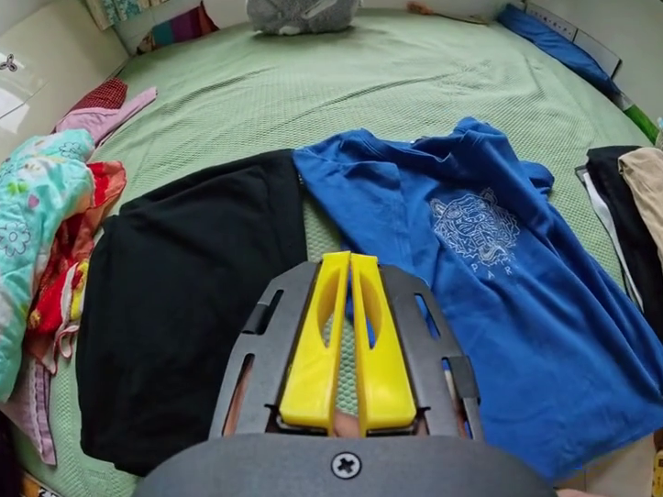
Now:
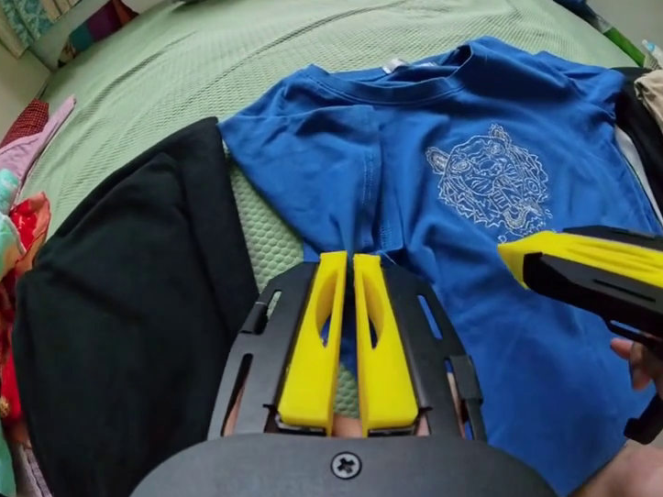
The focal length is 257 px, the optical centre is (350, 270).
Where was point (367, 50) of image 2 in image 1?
[407, 120]
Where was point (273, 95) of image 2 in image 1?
[332, 143]
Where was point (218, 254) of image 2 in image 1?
[288, 236]
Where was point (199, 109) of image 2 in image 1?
[279, 139]
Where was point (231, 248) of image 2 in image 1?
[297, 235]
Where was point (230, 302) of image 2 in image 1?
[291, 264]
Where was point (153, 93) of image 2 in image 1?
[238, 113]
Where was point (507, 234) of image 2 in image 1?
[478, 263]
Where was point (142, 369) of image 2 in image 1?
[218, 294]
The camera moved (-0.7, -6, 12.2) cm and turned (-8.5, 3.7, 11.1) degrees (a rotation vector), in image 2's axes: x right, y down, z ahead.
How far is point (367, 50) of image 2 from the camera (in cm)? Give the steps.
In image 1: (407, 120)
Lens distortion: too large to triangulate
Depth ≈ 32.7 cm
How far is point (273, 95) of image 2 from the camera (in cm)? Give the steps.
In image 1: (332, 143)
Lens distortion: too large to triangulate
Depth ≈ 26.6 cm
